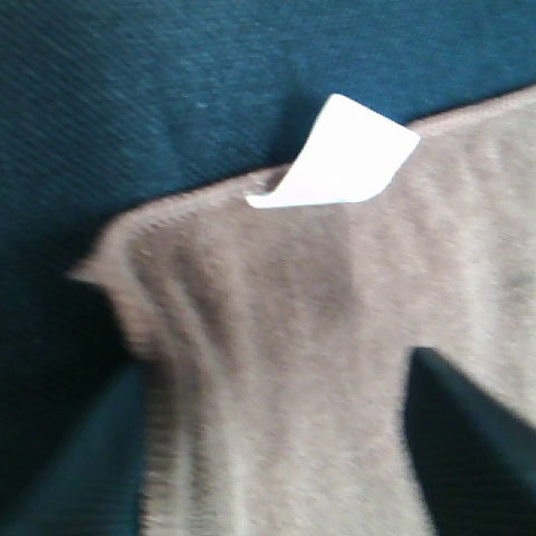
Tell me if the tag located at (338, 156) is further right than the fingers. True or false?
True
